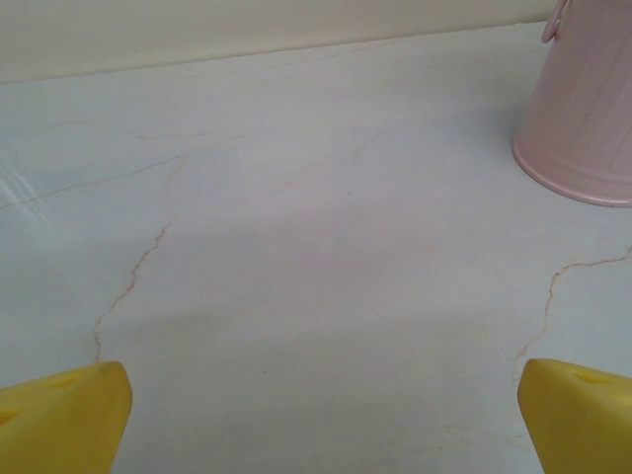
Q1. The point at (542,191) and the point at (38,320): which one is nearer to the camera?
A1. The point at (38,320) is nearer.

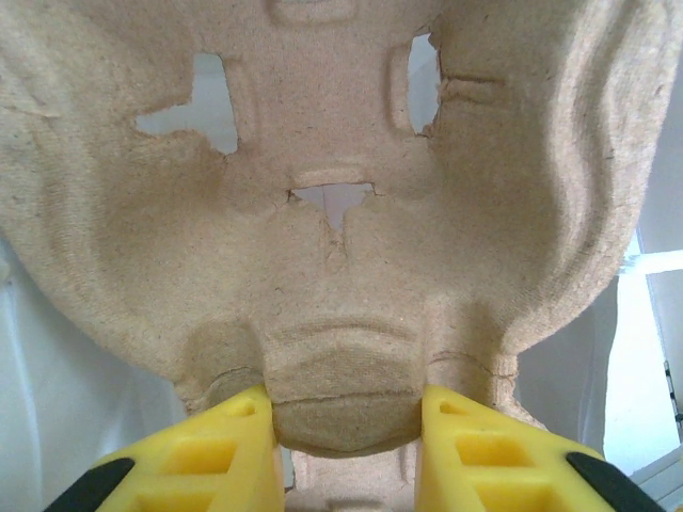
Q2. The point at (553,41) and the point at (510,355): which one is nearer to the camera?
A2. The point at (553,41) is nearer.

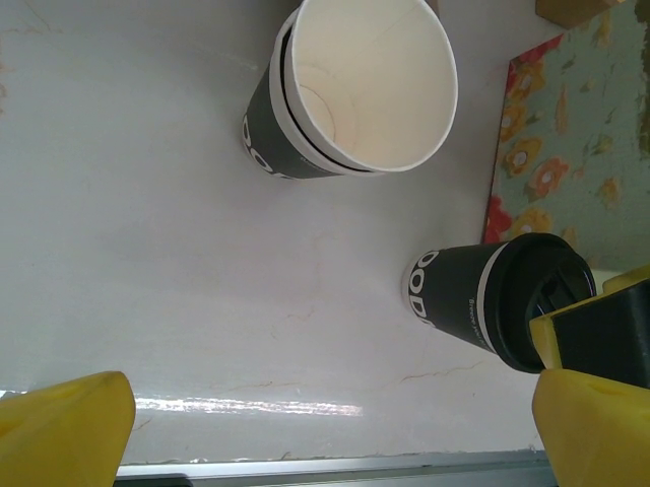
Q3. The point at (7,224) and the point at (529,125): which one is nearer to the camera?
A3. The point at (7,224) is nearer.

